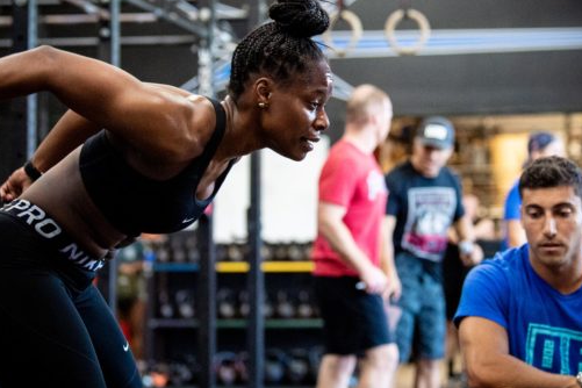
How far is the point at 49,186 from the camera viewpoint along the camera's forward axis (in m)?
2.42

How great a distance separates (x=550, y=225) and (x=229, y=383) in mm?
7838

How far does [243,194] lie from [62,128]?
939cm

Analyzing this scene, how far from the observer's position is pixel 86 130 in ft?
8.51

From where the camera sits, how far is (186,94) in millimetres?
2330

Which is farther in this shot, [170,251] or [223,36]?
[170,251]

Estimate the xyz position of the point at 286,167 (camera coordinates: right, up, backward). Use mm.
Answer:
(-44, 250, -11993)

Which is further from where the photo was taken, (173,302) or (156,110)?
(173,302)

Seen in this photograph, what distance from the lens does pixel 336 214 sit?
503 centimetres

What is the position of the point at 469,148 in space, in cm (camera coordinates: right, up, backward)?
(214, 55, -1496)

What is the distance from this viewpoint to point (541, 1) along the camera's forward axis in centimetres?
1089

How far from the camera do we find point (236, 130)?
7.72 ft

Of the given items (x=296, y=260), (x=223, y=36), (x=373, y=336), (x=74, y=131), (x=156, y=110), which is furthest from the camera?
(x=296, y=260)

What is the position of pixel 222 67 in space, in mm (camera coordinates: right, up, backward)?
(-503, 926, -9198)

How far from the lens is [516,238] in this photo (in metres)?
5.58

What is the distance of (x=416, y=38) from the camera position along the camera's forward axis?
11.0 metres

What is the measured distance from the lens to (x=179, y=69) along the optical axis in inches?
227

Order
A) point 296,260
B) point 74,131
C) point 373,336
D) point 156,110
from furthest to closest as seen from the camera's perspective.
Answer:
point 296,260 → point 373,336 → point 74,131 → point 156,110

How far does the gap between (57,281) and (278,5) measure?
68 centimetres

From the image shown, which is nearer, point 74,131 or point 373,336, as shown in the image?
point 74,131

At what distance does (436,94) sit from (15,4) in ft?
23.2

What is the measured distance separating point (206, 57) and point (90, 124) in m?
3.53

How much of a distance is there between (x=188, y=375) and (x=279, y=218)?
2021 millimetres
